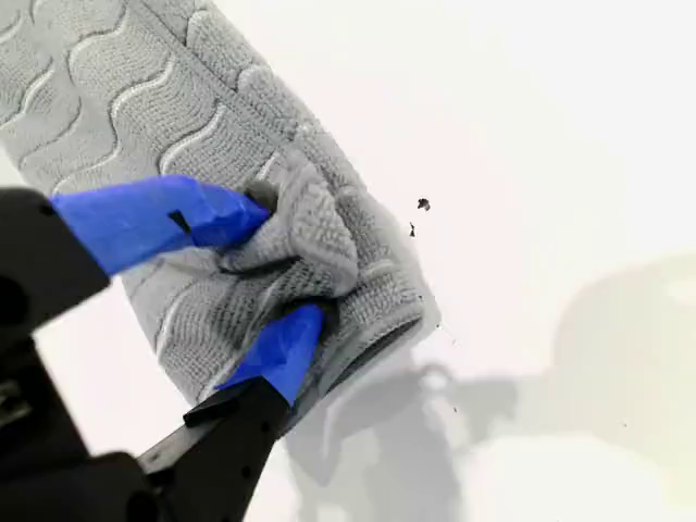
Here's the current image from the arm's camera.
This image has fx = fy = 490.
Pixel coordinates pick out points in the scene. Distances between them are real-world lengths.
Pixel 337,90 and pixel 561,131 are 7.0 cm apart.
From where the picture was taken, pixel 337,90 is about 16.0 cm away.
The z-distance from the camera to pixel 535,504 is 15.2 cm.
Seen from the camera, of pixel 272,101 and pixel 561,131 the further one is pixel 272,101.
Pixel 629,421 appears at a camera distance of 13.5 cm.
